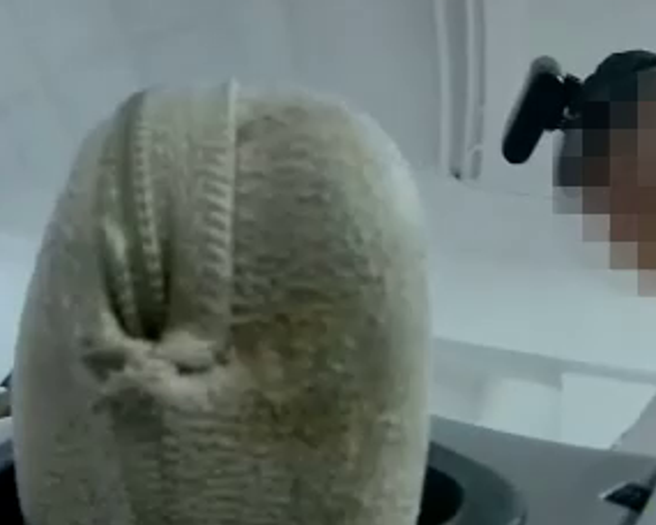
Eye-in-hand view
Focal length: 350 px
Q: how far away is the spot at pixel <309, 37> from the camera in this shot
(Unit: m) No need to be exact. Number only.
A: 2.0
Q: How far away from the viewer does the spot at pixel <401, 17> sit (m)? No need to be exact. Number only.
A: 1.8
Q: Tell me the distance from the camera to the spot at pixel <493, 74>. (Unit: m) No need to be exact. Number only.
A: 1.9
